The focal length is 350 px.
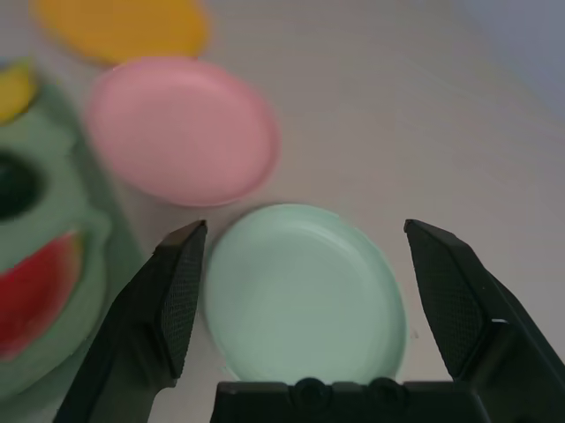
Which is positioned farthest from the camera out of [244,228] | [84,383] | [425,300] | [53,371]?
[244,228]

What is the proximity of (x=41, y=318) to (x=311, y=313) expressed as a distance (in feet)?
0.66

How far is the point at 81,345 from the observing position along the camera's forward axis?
0.798 ft

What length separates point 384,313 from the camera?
1.037 feet

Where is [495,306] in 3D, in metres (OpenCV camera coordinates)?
(0.050, 0.022, 0.079)

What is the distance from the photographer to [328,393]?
0.06 metres

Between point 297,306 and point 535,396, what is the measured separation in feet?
0.77

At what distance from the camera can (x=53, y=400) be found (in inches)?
8.81

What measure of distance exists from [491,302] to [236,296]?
0.23 metres

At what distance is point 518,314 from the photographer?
0.253 ft

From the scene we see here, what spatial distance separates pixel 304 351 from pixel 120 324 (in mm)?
237

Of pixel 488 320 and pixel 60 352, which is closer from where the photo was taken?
pixel 488 320

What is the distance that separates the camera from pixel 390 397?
0.06 m

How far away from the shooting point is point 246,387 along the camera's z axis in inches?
2.55

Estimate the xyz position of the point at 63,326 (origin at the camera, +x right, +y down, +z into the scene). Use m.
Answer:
(-0.152, 0.082, 0.244)

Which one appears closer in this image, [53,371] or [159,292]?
[159,292]

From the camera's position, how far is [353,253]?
0.33 m

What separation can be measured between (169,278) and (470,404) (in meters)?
0.07

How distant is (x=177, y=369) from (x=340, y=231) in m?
0.27

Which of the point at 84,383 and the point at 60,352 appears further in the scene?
the point at 60,352

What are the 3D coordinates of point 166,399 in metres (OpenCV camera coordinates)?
(-0.077, 0.131, 0.238)

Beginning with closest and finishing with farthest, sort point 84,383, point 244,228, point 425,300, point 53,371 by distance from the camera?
point 84,383 < point 425,300 < point 53,371 < point 244,228

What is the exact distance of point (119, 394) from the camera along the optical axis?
0.230ft
